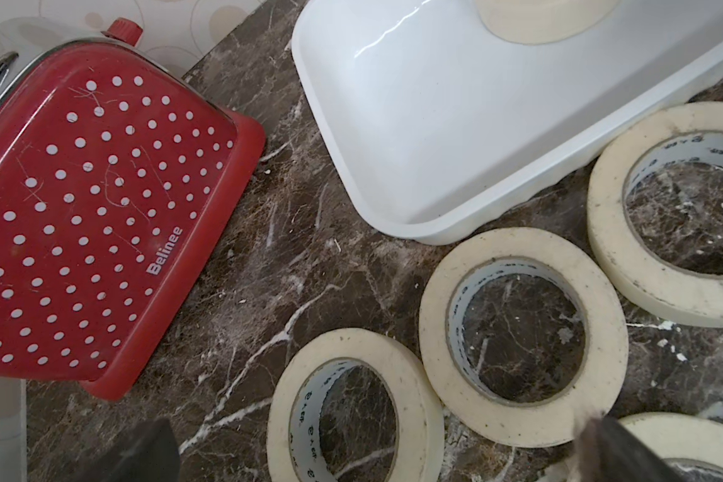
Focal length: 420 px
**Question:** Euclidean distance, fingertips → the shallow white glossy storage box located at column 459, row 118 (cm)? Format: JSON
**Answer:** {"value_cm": 28.8}

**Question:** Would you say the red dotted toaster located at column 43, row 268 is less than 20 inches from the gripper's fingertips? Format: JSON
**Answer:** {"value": true}

